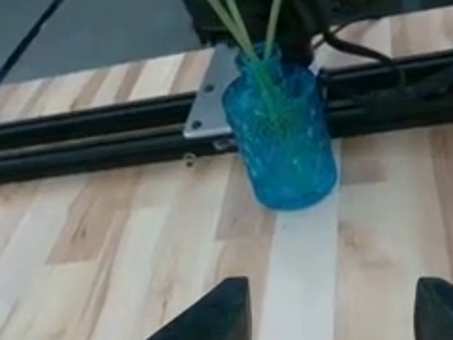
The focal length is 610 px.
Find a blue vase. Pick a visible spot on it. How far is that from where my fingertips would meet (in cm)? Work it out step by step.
Where the fingertips would meet: at (333, 309), depth: about 11.0 cm
Blue vase: at (273, 102), depth: about 39.1 cm
Ahead = object depth - fingertip depth = 39.1 - 11.0 = 28.1 cm
Right of the fingertips: about -1.2 cm
Down from the fingertips: about -8.4 cm
Total distance = sqrt(ahead^2 + right^2 + down^2) = sqrt(28.1^2 + (-1.2)^2 + (-8.4)^2) = 29.4 cm
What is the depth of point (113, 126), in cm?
55.9
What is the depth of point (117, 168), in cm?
52.5
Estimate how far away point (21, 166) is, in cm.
54.2
